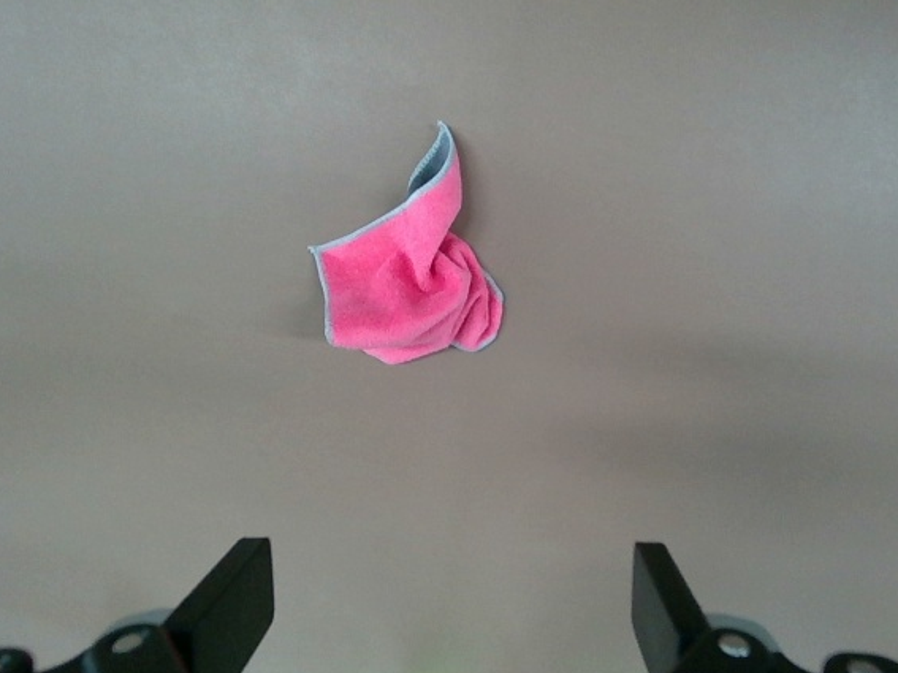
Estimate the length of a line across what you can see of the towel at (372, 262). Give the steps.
Actual size ~ 12.6 cm
Edges: (320, 278), (457, 237)
Size in pixels = sqrt((457 - 320)**2 + (278 - 237)**2) = 143 px
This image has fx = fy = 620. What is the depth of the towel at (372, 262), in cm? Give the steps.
Depth = focal length * actual size / size in pixels = 620 * 12.6 / 143 = 54.6 cm
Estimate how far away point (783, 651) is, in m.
0.638
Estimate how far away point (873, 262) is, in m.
0.538
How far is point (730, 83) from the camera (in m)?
0.504
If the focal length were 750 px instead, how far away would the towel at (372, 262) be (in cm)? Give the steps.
Depth = focal length * actual size / size in pixels = 750 * 12.6 / 143 = 66.1 cm
